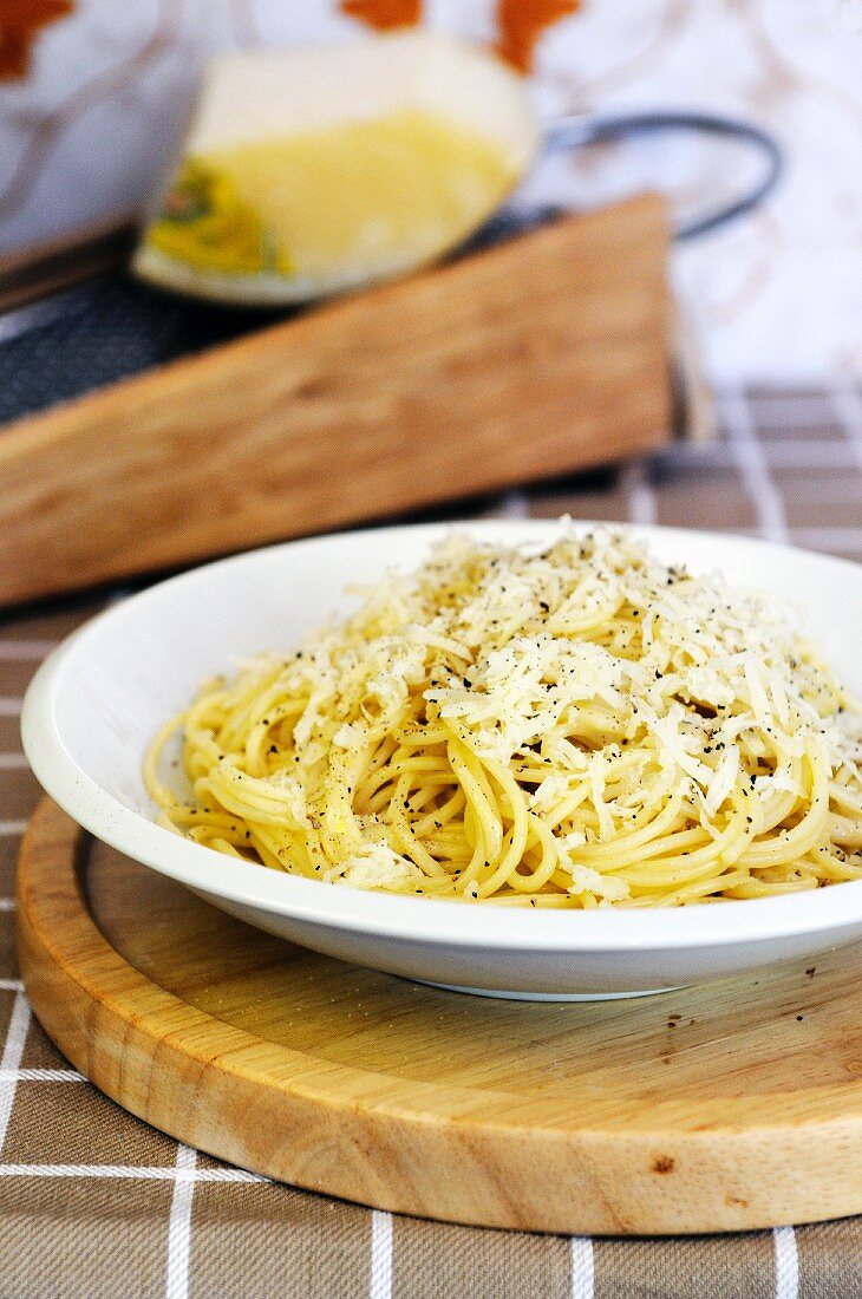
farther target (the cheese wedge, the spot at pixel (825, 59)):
The spot at pixel (825, 59)
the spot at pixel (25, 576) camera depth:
68.5 centimeters
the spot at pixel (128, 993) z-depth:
47.9 centimeters
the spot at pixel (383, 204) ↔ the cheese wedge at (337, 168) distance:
2.2 centimeters
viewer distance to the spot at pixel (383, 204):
72.0 centimeters
